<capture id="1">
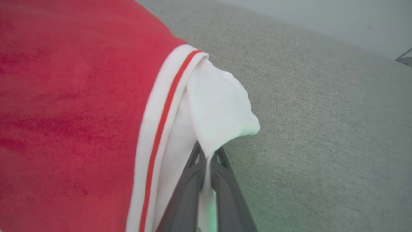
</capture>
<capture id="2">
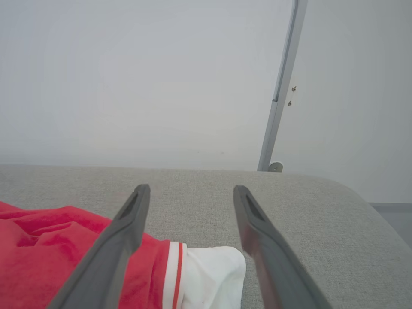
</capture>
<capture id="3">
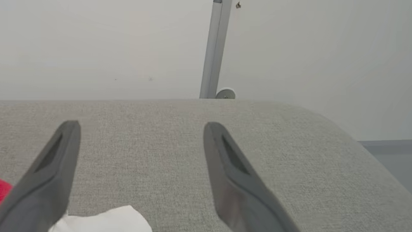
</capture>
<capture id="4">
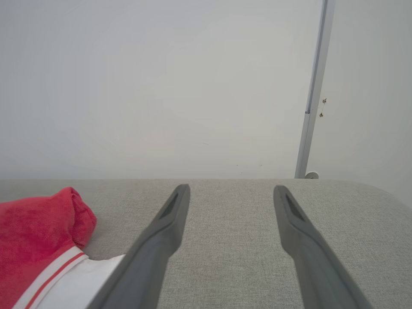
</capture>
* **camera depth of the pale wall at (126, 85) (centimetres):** 50.7
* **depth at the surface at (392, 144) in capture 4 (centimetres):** 57.9
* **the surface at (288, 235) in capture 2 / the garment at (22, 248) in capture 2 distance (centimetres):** 29.4
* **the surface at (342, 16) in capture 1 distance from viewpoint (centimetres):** 30.5
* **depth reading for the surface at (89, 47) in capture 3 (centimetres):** 51.0
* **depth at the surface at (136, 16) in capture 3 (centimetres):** 50.9
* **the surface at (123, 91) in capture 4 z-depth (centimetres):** 51.2
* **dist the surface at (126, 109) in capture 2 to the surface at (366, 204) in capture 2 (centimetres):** 52.1
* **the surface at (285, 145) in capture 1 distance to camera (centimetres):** 13.6
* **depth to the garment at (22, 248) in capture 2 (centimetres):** 15.7
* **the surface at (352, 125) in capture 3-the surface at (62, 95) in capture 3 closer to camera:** surface at (62, 95) in capture 3
